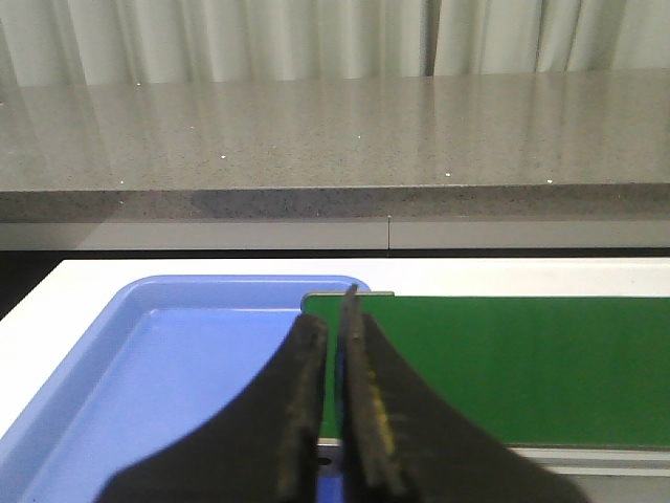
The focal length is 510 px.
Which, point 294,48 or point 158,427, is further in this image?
point 294,48

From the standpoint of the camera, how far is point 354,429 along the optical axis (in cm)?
7.9

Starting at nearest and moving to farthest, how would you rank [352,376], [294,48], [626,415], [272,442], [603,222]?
[272,442] < [352,376] < [626,415] < [603,222] < [294,48]

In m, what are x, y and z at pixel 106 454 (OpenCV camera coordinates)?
(-0.171, 0.168, 0.385)

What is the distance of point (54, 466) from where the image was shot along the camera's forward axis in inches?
14.78

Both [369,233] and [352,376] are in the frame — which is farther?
[369,233]

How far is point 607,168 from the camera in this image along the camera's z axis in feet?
1.99

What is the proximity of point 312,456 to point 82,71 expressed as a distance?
4.180ft

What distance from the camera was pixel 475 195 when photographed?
0.59 m

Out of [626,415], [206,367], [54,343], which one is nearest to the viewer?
[626,415]

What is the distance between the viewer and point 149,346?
494 mm

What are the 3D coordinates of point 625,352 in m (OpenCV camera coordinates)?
(0.203, 0.087, 0.363)

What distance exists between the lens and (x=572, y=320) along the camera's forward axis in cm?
39.7

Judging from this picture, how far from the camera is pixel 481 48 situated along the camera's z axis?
3.575 ft

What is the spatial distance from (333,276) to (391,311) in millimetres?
131

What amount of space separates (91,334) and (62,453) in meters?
0.11

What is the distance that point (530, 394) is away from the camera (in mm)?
333

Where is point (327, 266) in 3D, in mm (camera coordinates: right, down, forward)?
(-11, 46, 616)

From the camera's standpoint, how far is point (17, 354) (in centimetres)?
49.1

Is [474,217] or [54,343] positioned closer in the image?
[54,343]

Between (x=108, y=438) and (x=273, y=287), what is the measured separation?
200 mm

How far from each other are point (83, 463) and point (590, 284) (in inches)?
19.89

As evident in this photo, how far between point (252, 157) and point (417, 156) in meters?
0.22
